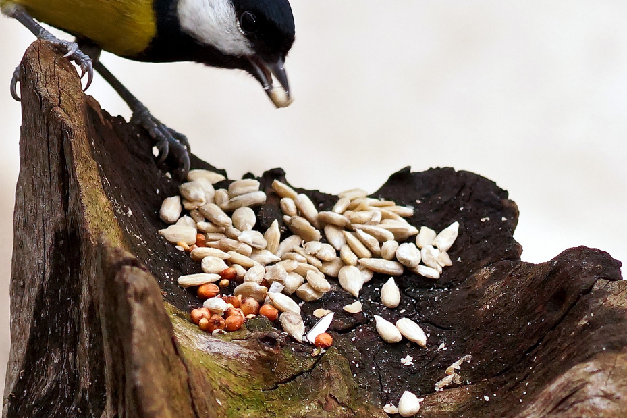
Judging from the image, the pile of seeds near <297, 256> is about six centimetres long.
The pile of seeds near <297, 256> appears at a camera distance of thirty centimetres.
